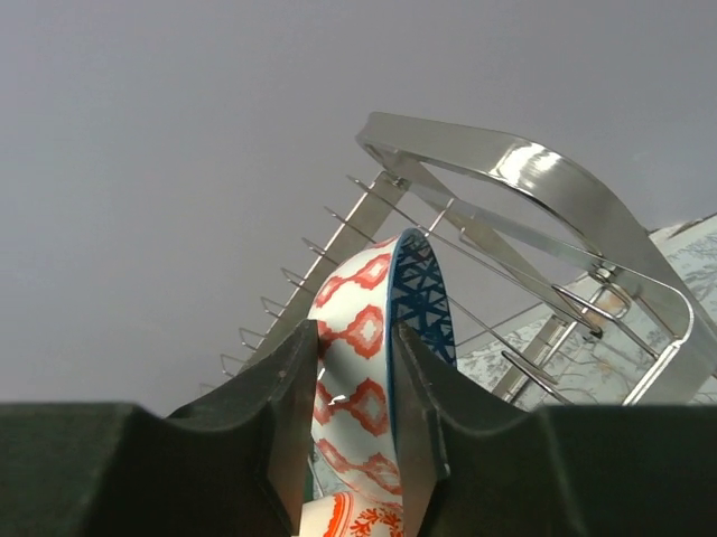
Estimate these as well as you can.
Which is the more faraway one, the point at (305, 245) or the point at (295, 167)? the point at (305, 245)
Which is the more faraway one, the point at (136, 101) or the point at (306, 448)? the point at (136, 101)
Which is the more faraway one, the point at (459, 111) or the point at (260, 196)? the point at (260, 196)
What's the camera's distance to the point at (50, 88)? roughly 41.4 cm
What's the straight distance from the point at (459, 111) over to the point at (306, 448)? roughly 39.3 cm
